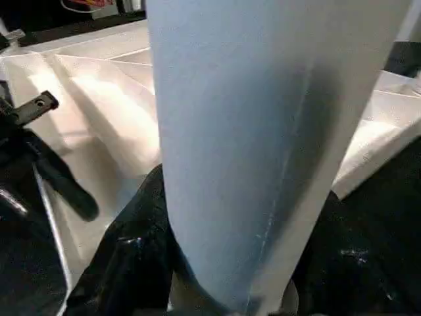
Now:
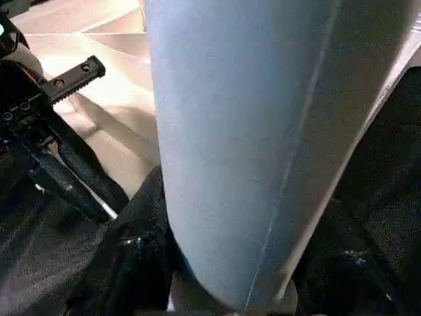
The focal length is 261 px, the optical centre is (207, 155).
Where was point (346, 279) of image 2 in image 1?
on the gripper
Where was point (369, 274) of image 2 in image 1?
on the gripper
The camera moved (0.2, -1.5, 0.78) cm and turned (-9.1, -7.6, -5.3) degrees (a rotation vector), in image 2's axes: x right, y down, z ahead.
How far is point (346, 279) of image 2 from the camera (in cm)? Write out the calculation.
Match in image 1: it moves with the camera, so can't triangulate
Depth ≈ 6.3 cm
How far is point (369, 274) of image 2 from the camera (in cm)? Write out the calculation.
Match in image 1: it moves with the camera, so can't triangulate
Depth ≈ 5.9 cm
